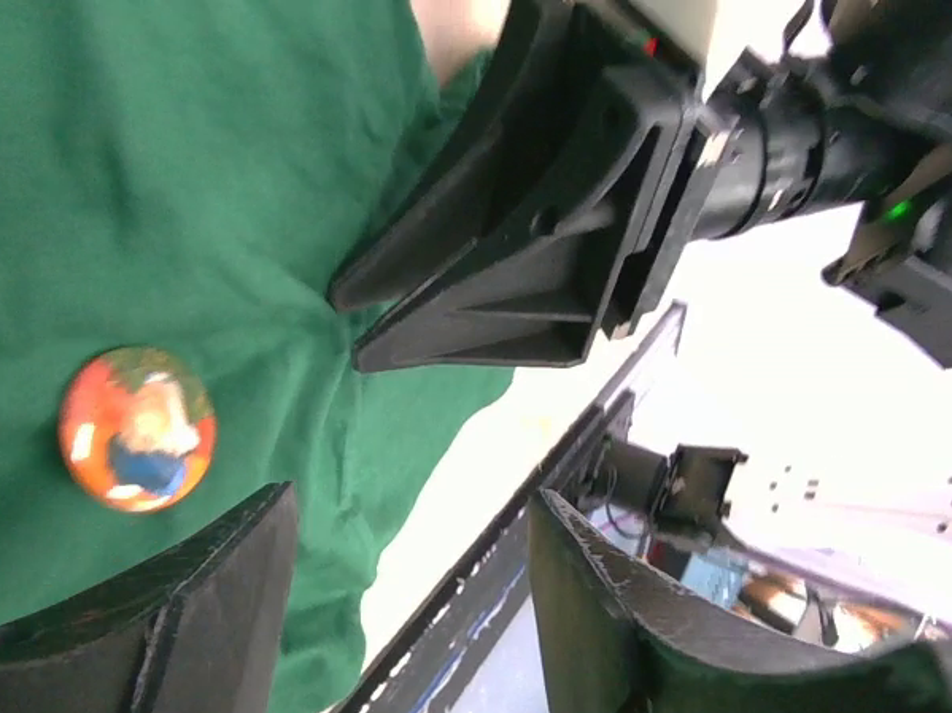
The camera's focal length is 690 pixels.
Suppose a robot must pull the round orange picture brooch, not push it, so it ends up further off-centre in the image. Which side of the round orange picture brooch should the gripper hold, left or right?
left

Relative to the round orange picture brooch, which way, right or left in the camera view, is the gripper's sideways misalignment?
right

